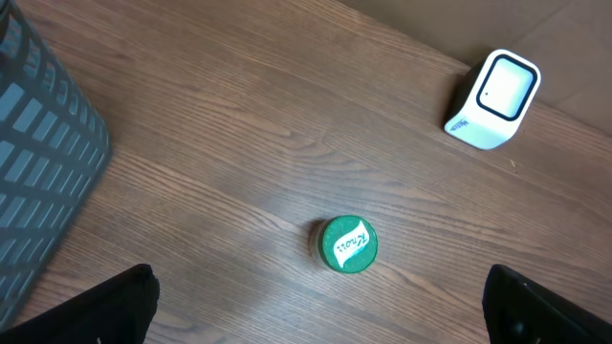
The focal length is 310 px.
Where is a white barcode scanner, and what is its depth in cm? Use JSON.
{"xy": [491, 100], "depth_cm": 45.0}
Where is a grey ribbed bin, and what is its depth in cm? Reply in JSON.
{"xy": [54, 134], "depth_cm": 25.8}
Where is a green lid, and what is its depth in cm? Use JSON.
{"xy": [347, 238], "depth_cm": 34.8}
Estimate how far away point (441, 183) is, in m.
0.483
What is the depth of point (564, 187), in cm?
52.4
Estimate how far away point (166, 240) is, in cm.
39.3
